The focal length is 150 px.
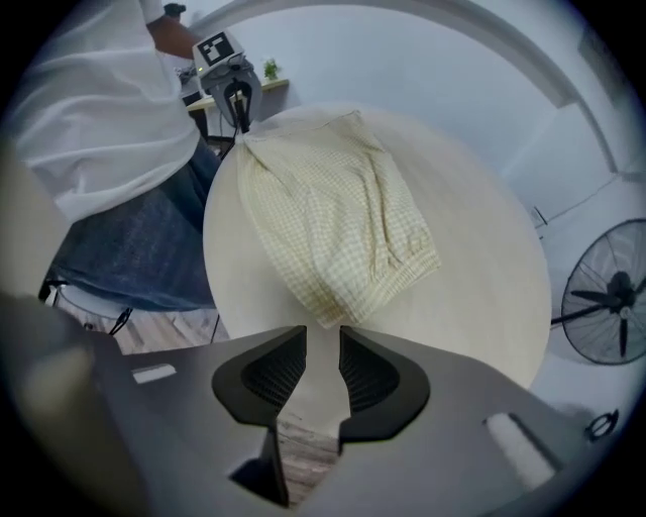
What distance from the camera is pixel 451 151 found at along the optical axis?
300mm

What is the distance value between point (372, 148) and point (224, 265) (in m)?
0.267

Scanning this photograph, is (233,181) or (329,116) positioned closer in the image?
(233,181)

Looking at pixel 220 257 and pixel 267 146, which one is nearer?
pixel 220 257

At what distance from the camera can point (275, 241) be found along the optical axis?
0.151 m

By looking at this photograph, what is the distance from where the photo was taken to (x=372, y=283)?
127 mm

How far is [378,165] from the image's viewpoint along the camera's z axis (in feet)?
0.618

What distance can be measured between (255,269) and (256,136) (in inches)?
10.12

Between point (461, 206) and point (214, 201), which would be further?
point (461, 206)

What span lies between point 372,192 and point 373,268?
3.60 inches

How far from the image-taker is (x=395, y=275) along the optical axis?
13.2cm

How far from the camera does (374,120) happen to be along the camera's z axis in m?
0.312

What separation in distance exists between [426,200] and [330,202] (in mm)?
157

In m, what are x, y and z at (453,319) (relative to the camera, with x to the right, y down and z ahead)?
(0.147, 0.074, 0.134)

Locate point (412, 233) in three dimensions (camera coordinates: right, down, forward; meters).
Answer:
(0.090, -0.021, 0.142)

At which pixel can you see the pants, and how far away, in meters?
[333, 212], 0.152 meters

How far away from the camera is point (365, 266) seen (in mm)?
128

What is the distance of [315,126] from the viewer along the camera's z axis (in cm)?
25.1
